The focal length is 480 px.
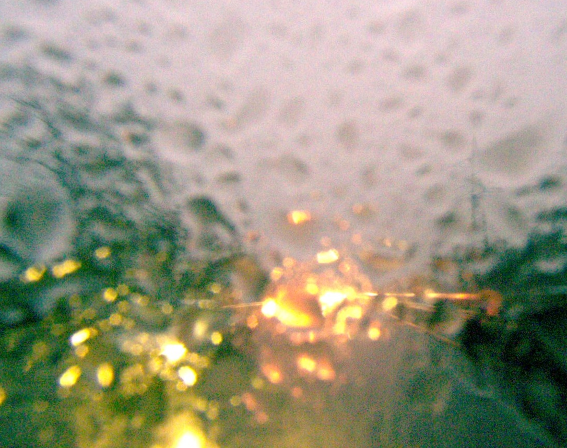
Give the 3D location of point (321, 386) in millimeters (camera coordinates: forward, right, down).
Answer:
(7766, 651, 2769)

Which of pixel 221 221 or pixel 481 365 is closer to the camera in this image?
pixel 481 365

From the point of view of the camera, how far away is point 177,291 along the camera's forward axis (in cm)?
7290

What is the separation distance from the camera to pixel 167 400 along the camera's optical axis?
770 centimetres

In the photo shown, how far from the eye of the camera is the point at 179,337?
8542 millimetres

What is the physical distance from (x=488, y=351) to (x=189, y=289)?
6535 cm

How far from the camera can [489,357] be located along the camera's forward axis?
9.04 metres

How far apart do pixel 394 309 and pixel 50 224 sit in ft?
101

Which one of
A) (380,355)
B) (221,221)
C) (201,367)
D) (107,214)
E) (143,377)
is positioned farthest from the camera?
(221,221)

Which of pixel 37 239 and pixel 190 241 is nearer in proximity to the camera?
pixel 37 239

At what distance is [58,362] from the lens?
13.6 meters

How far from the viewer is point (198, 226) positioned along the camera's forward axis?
8099 cm

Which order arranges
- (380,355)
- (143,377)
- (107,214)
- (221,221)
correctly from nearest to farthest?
(143,377), (380,355), (107,214), (221,221)

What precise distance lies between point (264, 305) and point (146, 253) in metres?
23.3

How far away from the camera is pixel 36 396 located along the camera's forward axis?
28.7 ft

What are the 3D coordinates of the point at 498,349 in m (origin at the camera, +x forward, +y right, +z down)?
(9.54, 4.68, 2.70)

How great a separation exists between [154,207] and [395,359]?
3459 cm

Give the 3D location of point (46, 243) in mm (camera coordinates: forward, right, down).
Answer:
(41075, -18793, 1909)

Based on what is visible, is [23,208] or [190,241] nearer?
[23,208]

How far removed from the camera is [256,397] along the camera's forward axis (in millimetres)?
7555

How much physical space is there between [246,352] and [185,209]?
68227mm

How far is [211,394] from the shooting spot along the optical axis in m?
7.97

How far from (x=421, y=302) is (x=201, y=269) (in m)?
59.6
